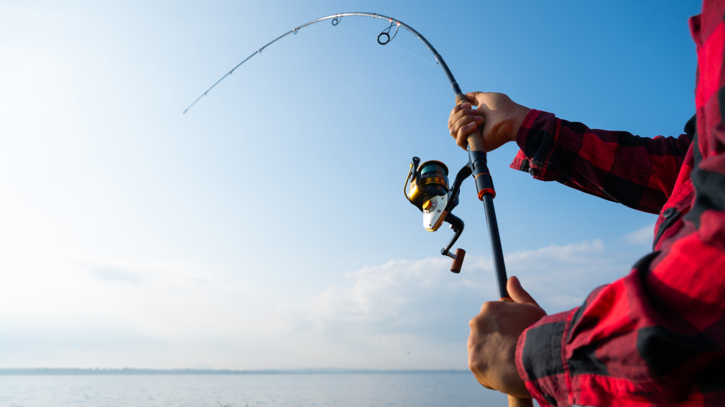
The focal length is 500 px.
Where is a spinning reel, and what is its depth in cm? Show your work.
Location: (438, 200)
Edge pixels: (416, 157), (460, 272)
Span in pixels = sqrt((460 - 416)^2 + (272 - 157)^2) = 123 px
Actual span ≈ 18.3 cm
Depth = focal length * actual span / span in pixels = 500 * 18.3 / 123 = 74.4 cm
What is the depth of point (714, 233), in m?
0.21
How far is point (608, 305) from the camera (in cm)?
24.1
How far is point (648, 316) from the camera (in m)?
0.22
